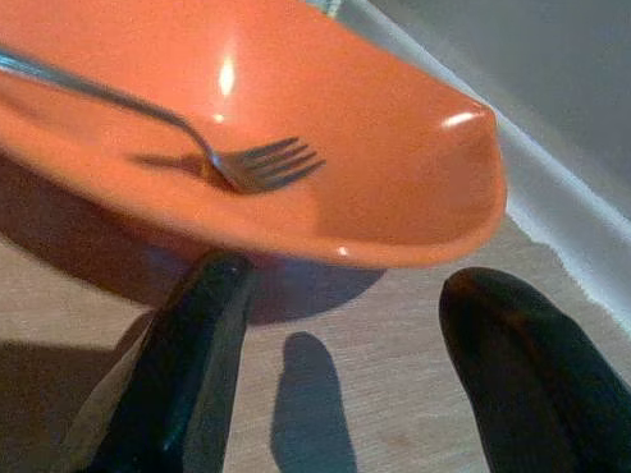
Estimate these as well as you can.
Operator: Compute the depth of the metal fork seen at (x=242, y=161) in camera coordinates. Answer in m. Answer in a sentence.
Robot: The metal fork seen at (x=242, y=161) lies at roughly 0.209 m from the camera.
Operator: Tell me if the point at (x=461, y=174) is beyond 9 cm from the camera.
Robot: yes
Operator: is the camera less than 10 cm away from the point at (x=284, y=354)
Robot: no
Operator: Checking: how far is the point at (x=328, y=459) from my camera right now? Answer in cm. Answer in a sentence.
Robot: From the lens, the point at (x=328, y=459) is about 13.2 cm away.
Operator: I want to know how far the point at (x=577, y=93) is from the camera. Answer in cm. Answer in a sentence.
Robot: The z-distance from the camera to the point at (x=577, y=93) is 29.3 cm.
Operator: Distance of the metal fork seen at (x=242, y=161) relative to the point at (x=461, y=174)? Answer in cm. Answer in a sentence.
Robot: The metal fork seen at (x=242, y=161) lies at a distance from the point at (x=461, y=174) of about 8.4 cm.
